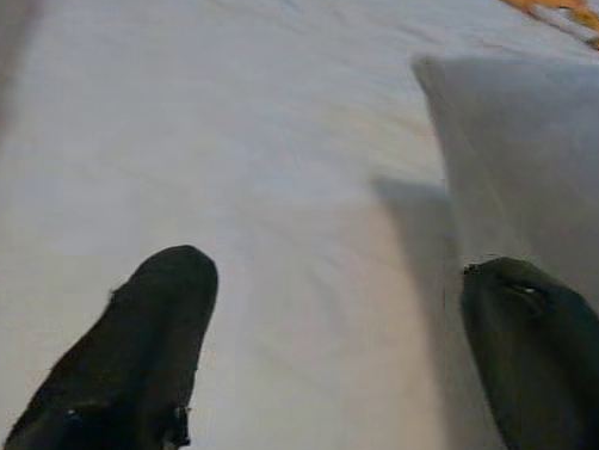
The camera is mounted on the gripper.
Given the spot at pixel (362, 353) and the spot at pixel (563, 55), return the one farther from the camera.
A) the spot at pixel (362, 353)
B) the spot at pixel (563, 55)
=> B
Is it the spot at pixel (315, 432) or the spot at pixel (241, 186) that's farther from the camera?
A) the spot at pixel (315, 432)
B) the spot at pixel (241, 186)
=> B
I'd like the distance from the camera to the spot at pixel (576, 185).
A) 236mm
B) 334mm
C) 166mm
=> A
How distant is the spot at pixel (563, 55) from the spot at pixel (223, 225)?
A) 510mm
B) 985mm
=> A
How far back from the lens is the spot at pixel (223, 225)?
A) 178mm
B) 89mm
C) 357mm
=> C
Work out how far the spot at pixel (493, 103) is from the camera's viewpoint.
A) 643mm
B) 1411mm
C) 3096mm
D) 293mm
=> D
